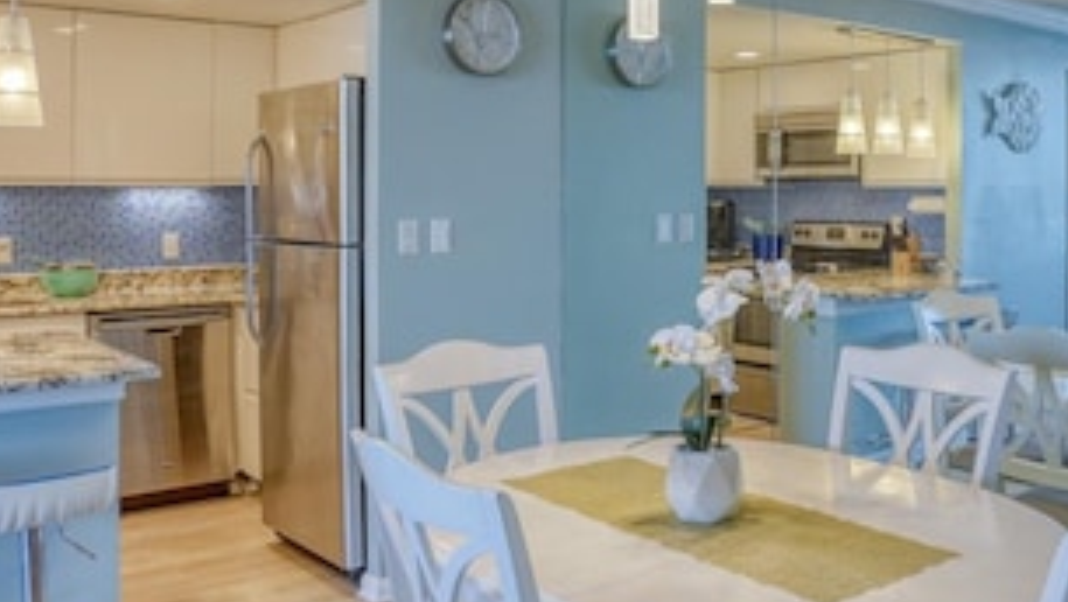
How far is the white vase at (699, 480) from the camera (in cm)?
193.0
